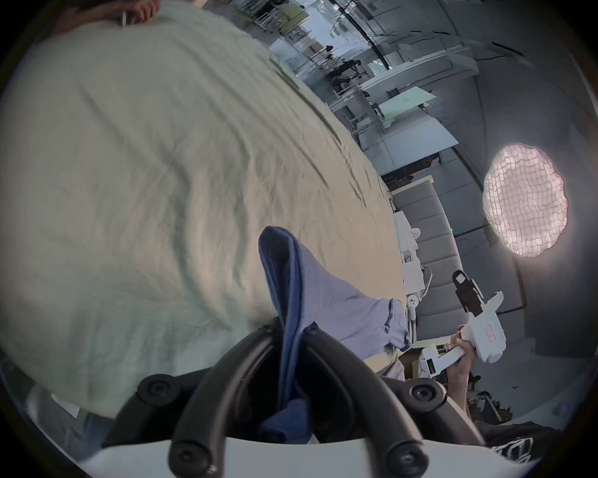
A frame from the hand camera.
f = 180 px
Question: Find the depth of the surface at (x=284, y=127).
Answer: 361 mm

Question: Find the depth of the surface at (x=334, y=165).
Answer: 519 mm

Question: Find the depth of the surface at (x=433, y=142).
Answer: 2261 mm

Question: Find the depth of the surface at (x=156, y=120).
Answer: 144 mm

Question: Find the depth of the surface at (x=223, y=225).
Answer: 190 mm

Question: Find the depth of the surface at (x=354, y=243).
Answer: 449 mm

